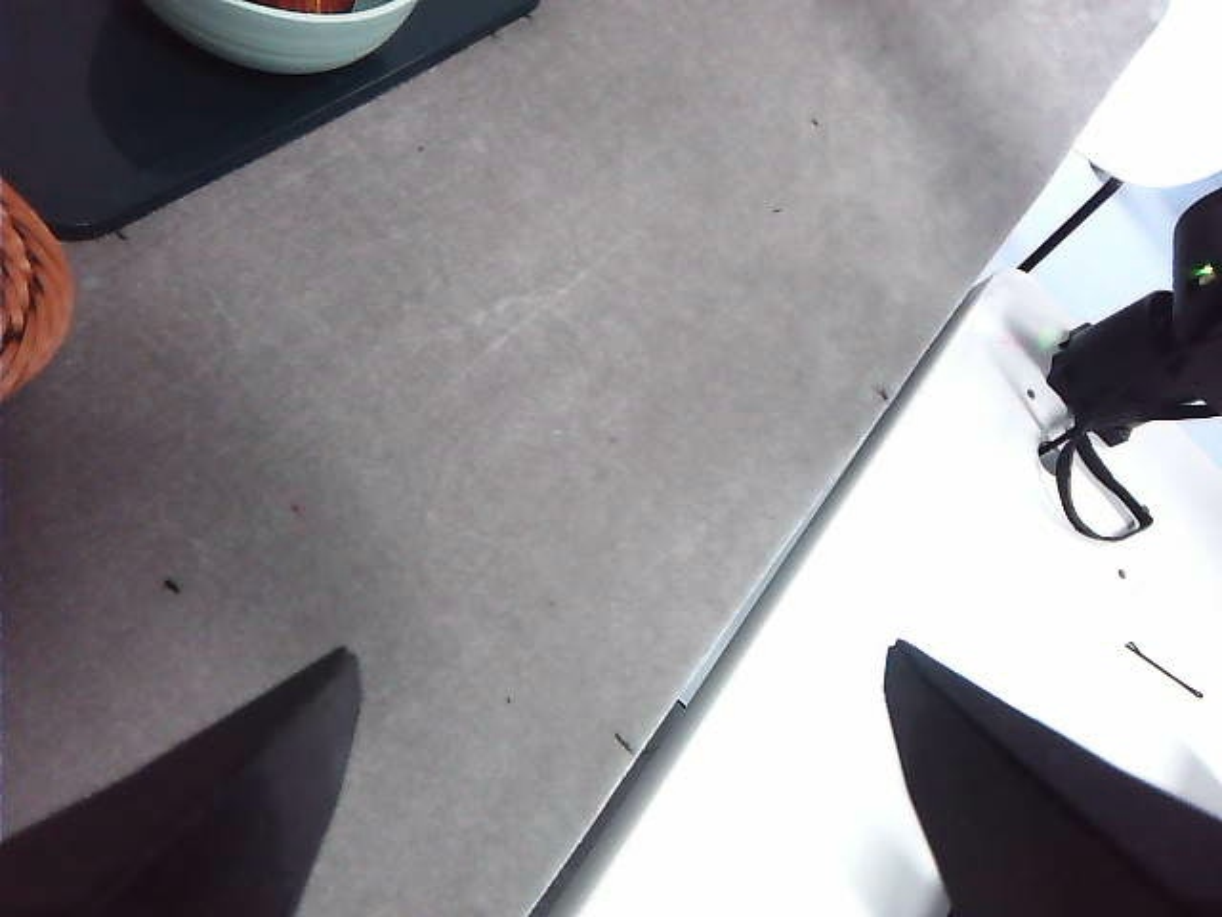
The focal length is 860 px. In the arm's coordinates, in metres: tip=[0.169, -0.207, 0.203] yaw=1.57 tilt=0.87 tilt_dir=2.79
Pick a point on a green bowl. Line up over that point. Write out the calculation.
Green bowl: pixel (256, 37)
Spot straight below the gripper: (409, 785)
Error right in the image ≈ -0.085 m
Error up in the image ≈ 0.228 m
Image right, in the arm's axes = (cos(yaw), sin(yaw)) = (cos(1.57), sin(1.57)) = (0.001, 1.000)
Image up, in the arm's axes = (-sin(yaw), cos(yaw)) = (-1.000, 0.001)
Move = error right · image right + error up · image up = -0.085 · (0.001, 1.000) + 0.228 · (-1.000, 0.001) = (-0.228, -0.085) m
New position = tip + move = (0.169, -0.207) + (-0.228, -0.085) = (-0.059, -0.292) m
Distance to move = √((-0.228)² + (-0.085)²) = 0.243 m
Lined up before moving (within 0.02 m)? 0.243 ≥ 0.02, so no
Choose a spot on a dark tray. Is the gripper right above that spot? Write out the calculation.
Dark tray: pixel (121, 115)
Spot straight below the gripper: (409, 785)
Error right in the image ≈ -0.126 m
Error up in the image ≈ 0.215 m
Image right, in the arm's axes = (cos(yaw), sin(yaw)) = (cos(1.57), sin(1.57)) = (0.001, 1.000)
Image up, in the arm's axes = (-sin(yaw), cos(yaw)) = (-1.000, 0.001)
Move = error right · image right + error up · image up = -0.126 · (0.001, 1.000) + 0.215 · (-1.000, 0.001) = (-0.215, -0.126) m
New position = tip + move = (0.169, -0.207) + (-0.215, -0.126) = (-0.046, -0.333) m
Distance to move = √((-0.215)² + (-0.126)²) = 0.249 m
Lined up (within 0.02 m)? 0.249 ≥ 0.02, so no
